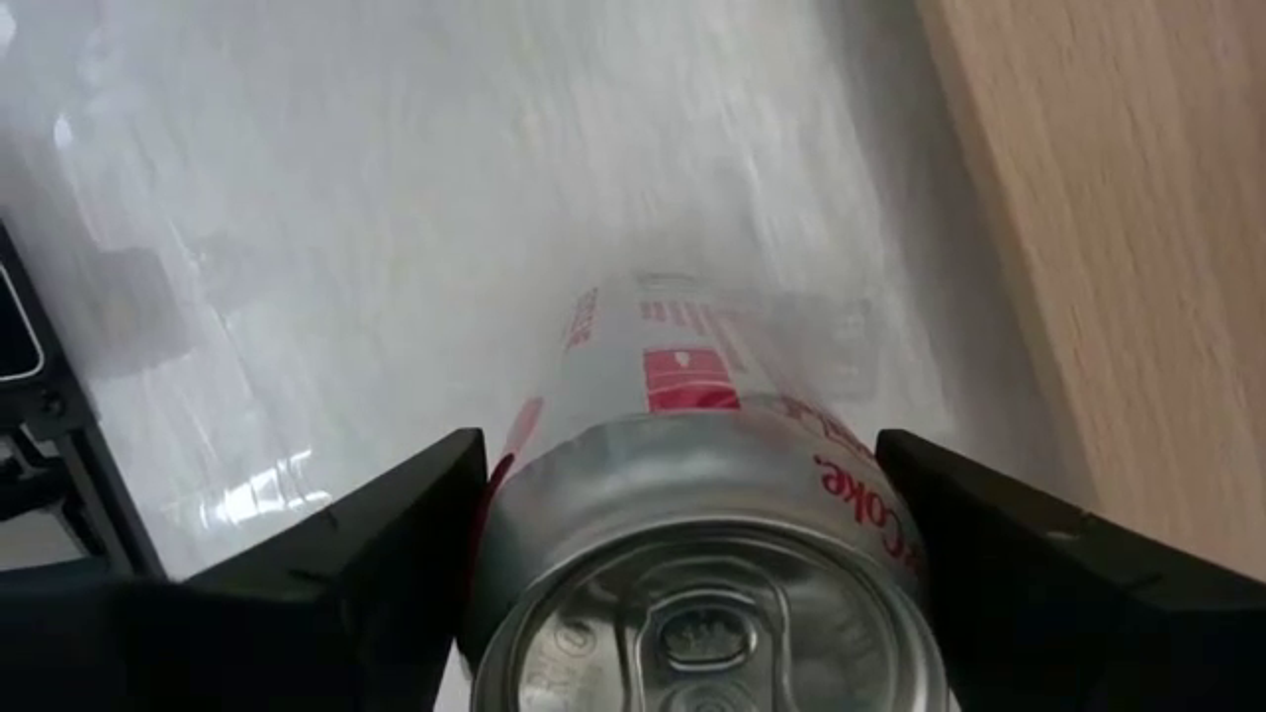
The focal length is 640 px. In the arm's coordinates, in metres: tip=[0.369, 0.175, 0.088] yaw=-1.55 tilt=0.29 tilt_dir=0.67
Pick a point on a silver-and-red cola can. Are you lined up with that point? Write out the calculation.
Silver-and-red cola can: pixel (697, 584)
Going straight down, the gripper lands at: (689, 466)
Offset right in the picture ≈ 0.005 m
Offset up in the picture ≈ -0.001 m
Picture right, in the arm's axes = (cos(yaw), sin(yaw)) = (cos(-1.55), sin(-1.55)) = (0.021, -1.000)
Picture up, in the arm's axes = (-sin(yaw), cos(yaw)) = (1.000, 0.021)
Move = offset right × picture right + offset up × picture up = 0.005 × (0.021, -1.000) + (-0.001) × (1.000, 0.021) = (-0.001, -0.005) m
New position = tip + move = (0.369, 0.175) + (-0.001, -0.005) = (0.368, 0.170) m
Distance to move = √((-0.001)² + (-0.005)²) = 0.005 m
Lined up (within 0.02 m)? 0.005 < 0.02, so yes
